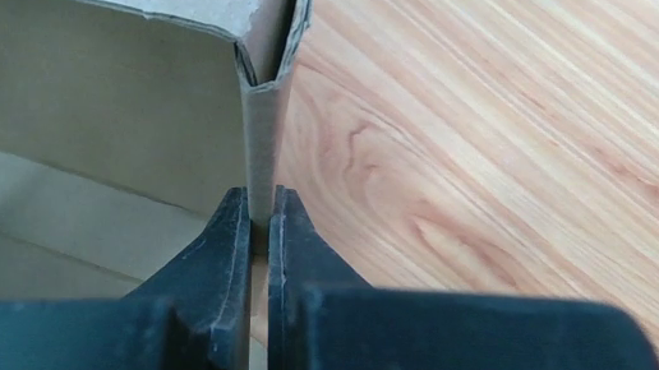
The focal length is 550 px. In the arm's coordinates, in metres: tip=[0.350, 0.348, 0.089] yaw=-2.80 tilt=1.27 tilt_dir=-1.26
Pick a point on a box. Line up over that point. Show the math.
Box: at (35, 29)
Where the gripper would land: (235, 207)
Gap right in the image ~ -0.051 m
Gap up in the image ~ 0.037 m
Image right, in the arm's axes = (cos(yaw), sin(yaw)) = (cos(-2.80), sin(-2.80)) = (-0.942, -0.335)
Image up, in the arm's axes = (-sin(yaw), cos(yaw)) = (0.335, -0.942)
Move = gap right * image right + gap up * image up = -0.051 * (-0.942, -0.335) + 0.037 * (0.335, -0.942) = (0.060, -0.018) m
Goal = tip + move = (0.350, 0.348) + (0.060, -0.018) = (0.410, 0.330) m
Length of the move = sqrt(0.060**2 + (-0.018)**2) = 0.063 m
Already lined up (within 0.02 m)? 0.063 >= 0.02, so no
